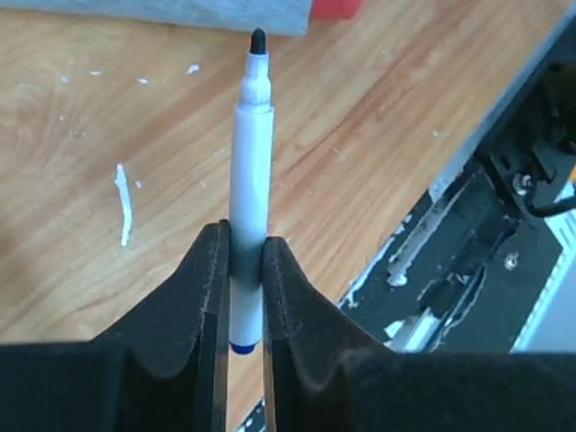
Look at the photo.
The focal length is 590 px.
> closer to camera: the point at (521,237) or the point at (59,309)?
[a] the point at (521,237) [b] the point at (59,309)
b
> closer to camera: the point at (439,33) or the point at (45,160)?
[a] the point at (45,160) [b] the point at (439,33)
a
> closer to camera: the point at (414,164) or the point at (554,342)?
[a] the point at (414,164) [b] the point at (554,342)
a
